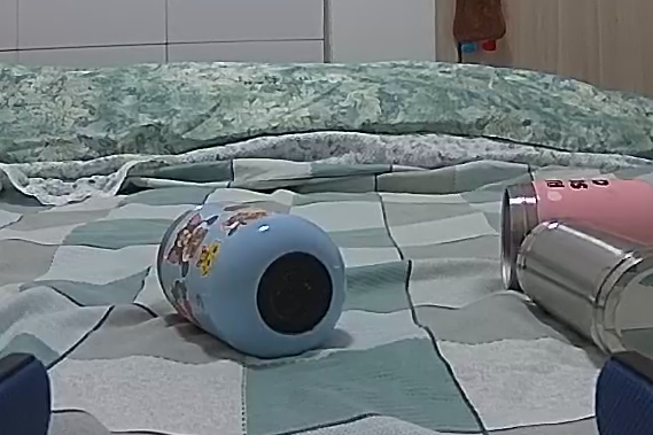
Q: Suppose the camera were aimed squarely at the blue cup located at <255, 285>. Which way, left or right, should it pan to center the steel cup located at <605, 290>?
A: Right
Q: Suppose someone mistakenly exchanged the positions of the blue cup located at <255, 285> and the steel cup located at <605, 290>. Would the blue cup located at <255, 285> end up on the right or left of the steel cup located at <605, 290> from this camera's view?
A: Right
